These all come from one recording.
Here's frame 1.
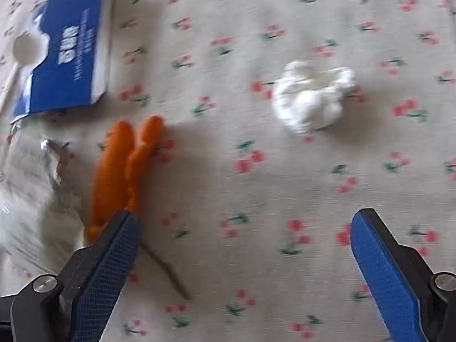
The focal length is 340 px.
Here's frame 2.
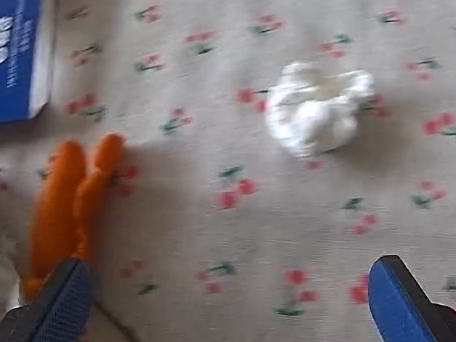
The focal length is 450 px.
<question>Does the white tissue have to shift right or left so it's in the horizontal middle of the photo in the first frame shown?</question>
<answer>left</answer>
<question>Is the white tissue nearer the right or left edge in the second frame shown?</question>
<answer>right</answer>
